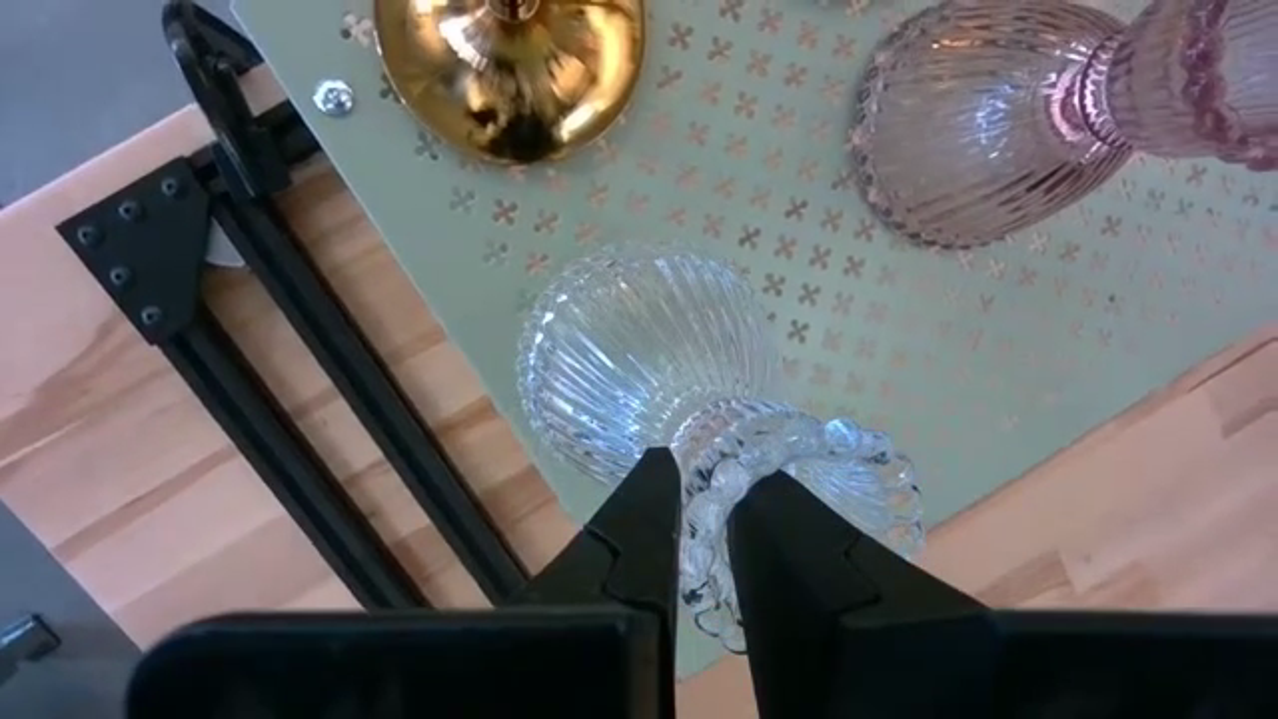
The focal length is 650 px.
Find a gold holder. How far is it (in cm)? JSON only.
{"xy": [512, 70], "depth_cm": 15.5}
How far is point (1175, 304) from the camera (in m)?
0.21
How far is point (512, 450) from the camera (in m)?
0.34
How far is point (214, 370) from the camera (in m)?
0.30
